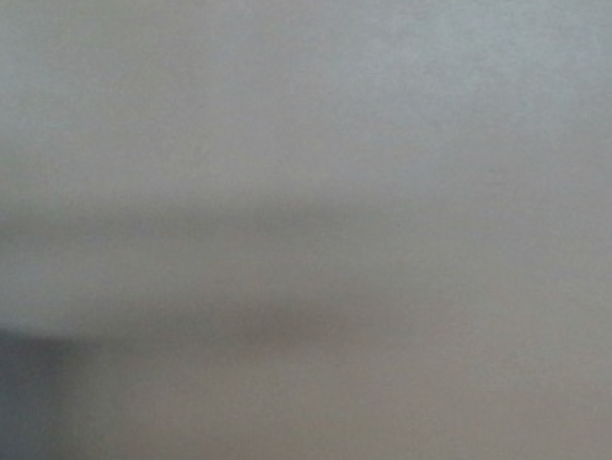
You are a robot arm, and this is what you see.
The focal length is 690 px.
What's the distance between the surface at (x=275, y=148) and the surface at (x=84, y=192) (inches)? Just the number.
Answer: 6.7
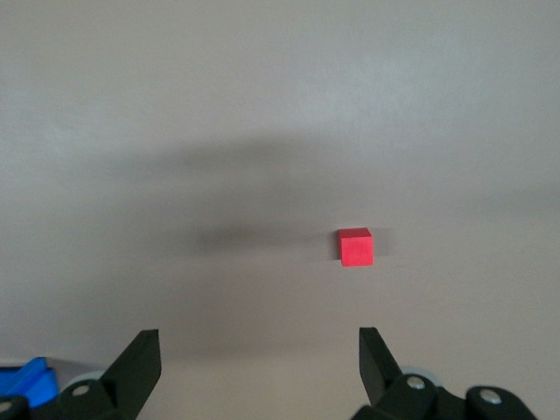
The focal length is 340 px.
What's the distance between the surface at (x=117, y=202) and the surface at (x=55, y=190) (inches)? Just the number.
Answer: 3.2
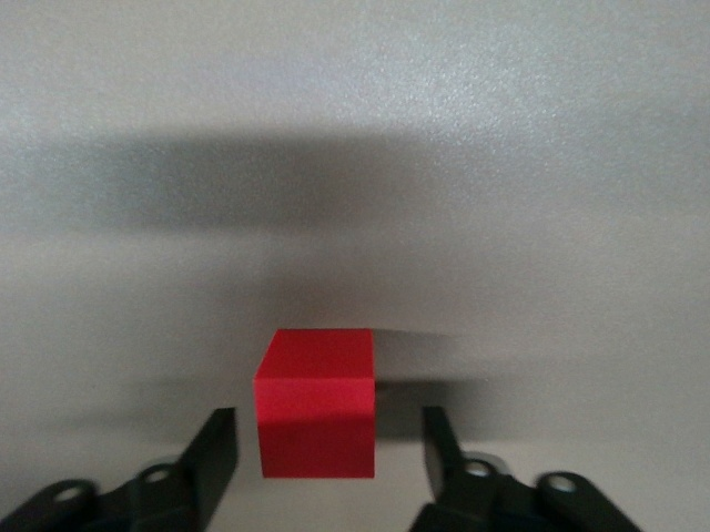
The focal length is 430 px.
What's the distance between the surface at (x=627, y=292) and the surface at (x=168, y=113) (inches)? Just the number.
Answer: 6.4
